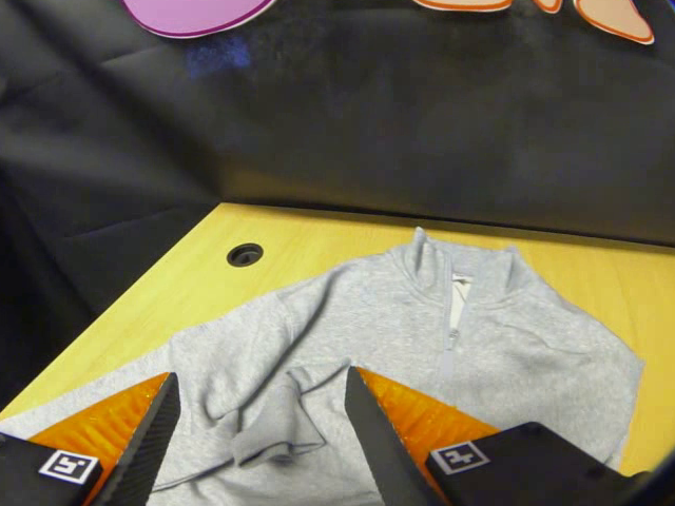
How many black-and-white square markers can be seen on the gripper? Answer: Two markers
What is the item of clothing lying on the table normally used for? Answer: It is worn on the upper body to keep a person warm.
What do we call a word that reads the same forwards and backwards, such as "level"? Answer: A word that reads the same in both directions is called a palindrome.
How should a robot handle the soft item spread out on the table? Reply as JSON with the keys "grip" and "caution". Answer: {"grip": "pinch a fold of the fabric gently between the fingers", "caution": "avoid snagging or pulling on the zip"}
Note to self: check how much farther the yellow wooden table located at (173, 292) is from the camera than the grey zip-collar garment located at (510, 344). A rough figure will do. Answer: Approximately 14 cm.
